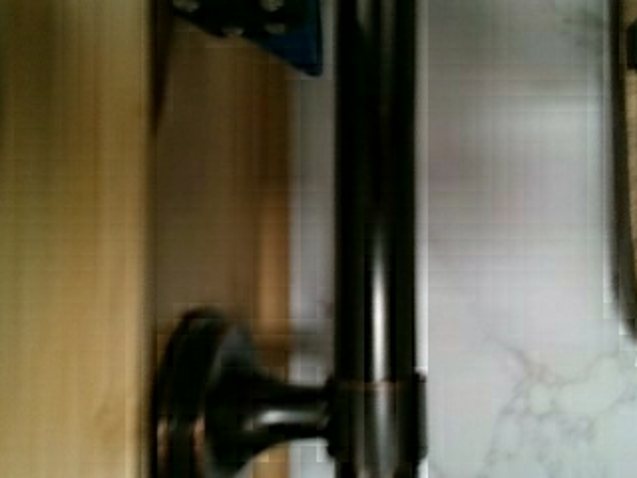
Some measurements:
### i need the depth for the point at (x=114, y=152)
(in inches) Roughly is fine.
5 in.

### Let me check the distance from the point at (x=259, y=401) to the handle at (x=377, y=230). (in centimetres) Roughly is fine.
5 cm.

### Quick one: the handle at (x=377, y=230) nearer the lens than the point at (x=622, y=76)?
Yep.

